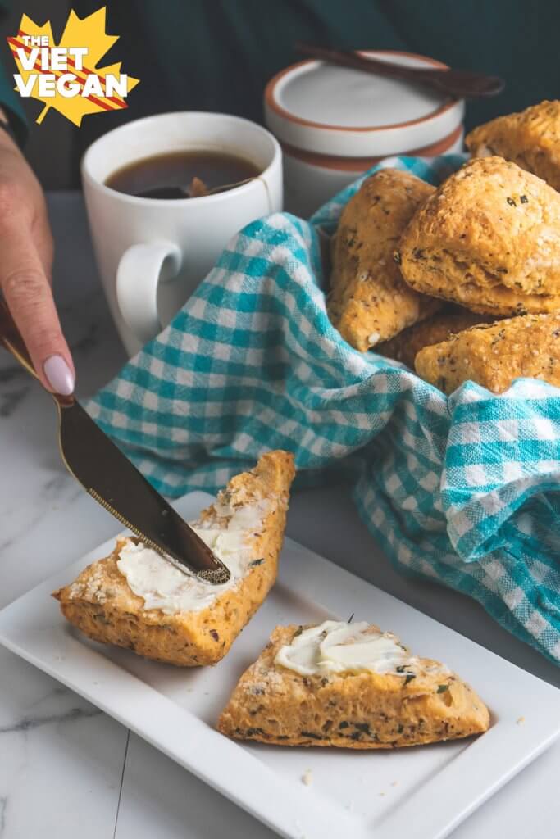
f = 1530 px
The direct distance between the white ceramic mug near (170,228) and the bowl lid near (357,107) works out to 13.4 centimeters.
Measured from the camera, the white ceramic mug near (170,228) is 66.3 centimeters away.
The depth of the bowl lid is 74.1 centimeters.
